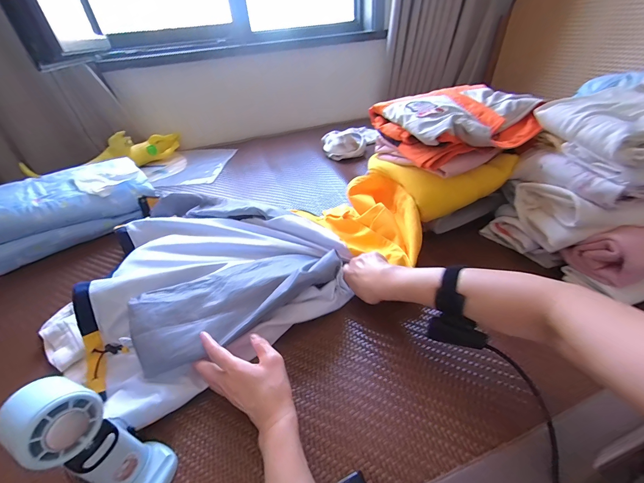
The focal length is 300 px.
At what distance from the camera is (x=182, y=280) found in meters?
0.50

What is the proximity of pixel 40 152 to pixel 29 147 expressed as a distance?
0.03 meters

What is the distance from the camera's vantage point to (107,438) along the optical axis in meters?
0.29

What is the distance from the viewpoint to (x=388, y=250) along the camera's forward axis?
1.864 feet

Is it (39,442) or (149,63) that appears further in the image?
(149,63)

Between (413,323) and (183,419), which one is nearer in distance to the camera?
(183,419)

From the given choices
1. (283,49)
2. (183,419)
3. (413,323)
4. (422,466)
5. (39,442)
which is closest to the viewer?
(39,442)

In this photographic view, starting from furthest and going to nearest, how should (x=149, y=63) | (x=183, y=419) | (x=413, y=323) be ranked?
(x=149, y=63), (x=413, y=323), (x=183, y=419)

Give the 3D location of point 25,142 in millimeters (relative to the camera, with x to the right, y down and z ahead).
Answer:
(-1055, -352, 1059)

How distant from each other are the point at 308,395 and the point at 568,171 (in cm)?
53.2

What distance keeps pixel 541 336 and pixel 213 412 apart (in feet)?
1.31

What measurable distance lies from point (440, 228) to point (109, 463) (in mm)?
621

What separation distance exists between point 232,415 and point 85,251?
0.59 m

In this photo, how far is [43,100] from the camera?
39.91 inches

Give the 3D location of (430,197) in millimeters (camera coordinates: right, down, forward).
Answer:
(220, -90, 604)

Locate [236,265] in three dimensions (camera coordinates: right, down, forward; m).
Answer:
(-0.154, 0.043, 0.537)

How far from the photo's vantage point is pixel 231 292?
466 mm

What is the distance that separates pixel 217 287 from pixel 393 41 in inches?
52.07

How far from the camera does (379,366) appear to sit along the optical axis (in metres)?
0.42

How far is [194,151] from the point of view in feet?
3.78

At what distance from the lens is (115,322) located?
0.45 metres

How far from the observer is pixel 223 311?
444 millimetres

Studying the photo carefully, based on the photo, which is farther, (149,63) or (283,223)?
(149,63)
